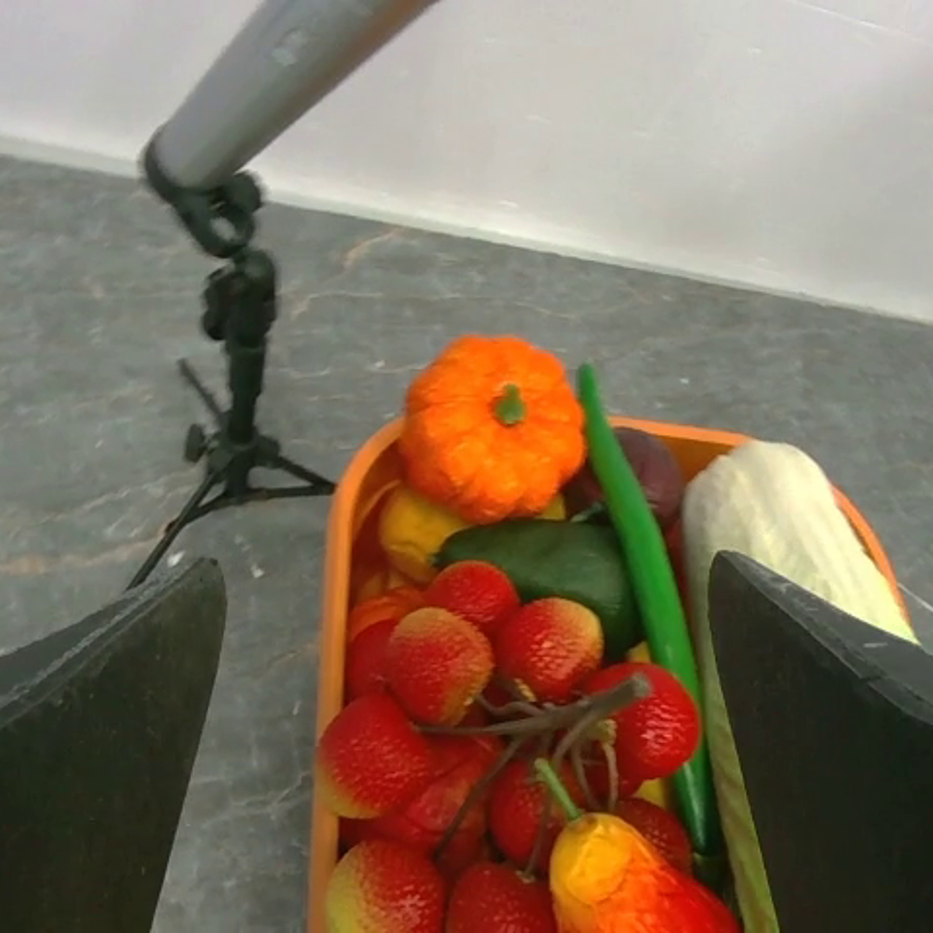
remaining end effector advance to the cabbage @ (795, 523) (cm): 11
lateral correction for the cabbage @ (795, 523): right
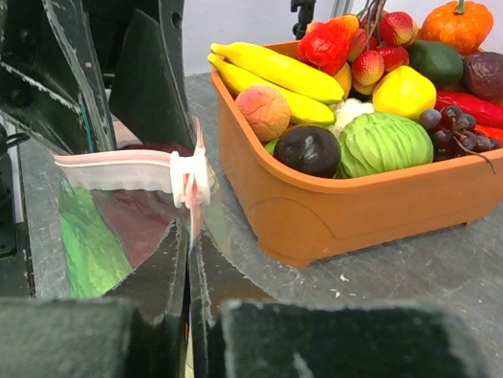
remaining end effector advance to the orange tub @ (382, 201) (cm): 16
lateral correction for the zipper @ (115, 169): left
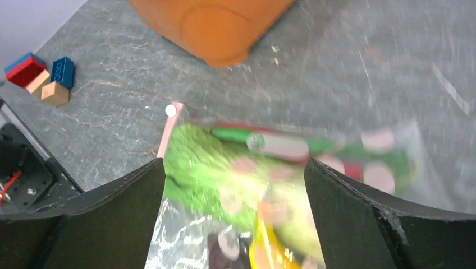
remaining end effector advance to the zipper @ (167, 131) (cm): 14
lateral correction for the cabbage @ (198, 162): left
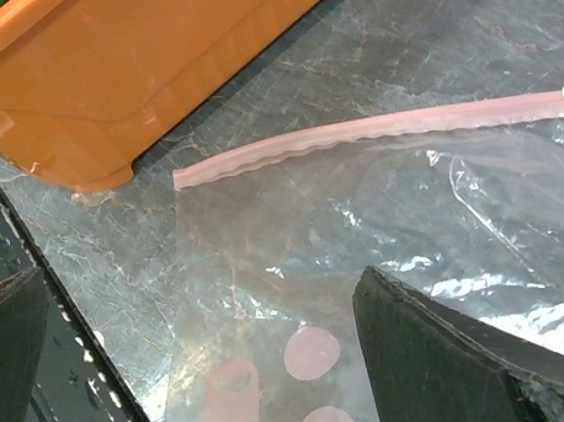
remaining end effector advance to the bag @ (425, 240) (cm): 10
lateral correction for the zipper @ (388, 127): right
